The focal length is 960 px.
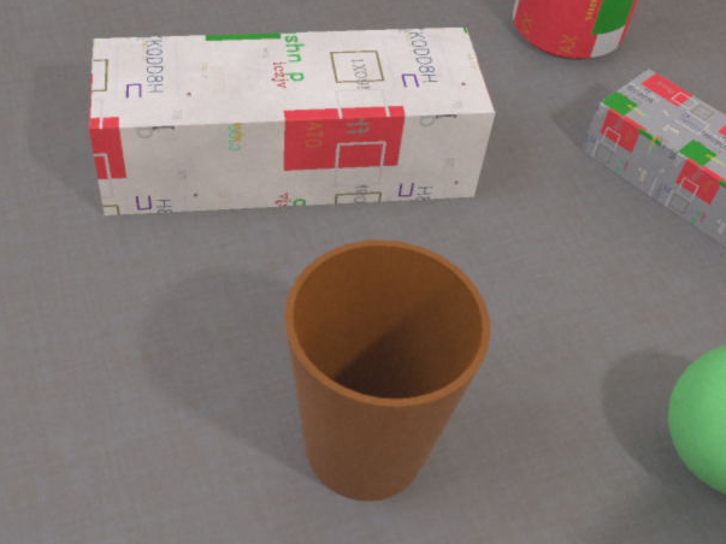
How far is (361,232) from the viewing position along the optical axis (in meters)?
0.514

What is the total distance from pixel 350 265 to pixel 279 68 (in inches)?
6.25

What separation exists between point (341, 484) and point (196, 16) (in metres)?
0.351

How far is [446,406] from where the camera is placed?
1.147 ft

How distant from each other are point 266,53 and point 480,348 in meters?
0.229

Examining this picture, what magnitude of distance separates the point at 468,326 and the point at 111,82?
231 millimetres

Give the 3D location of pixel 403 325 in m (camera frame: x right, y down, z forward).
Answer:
(0.017, 0.023, 0.408)

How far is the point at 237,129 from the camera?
18.61 inches

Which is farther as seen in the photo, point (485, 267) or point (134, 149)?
point (485, 267)

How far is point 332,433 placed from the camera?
0.367 metres

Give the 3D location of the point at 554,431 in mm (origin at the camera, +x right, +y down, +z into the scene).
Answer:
(88, 74, 447)

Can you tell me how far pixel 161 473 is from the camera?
1.362 ft

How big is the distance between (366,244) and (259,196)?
5.81 inches

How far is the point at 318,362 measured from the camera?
1.343ft

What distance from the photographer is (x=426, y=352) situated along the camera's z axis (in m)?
0.409

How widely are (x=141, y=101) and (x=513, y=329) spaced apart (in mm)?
217

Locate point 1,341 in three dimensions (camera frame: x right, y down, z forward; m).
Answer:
(-0.173, 0.033, 0.451)

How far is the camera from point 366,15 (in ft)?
2.092

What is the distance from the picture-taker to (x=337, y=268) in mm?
381
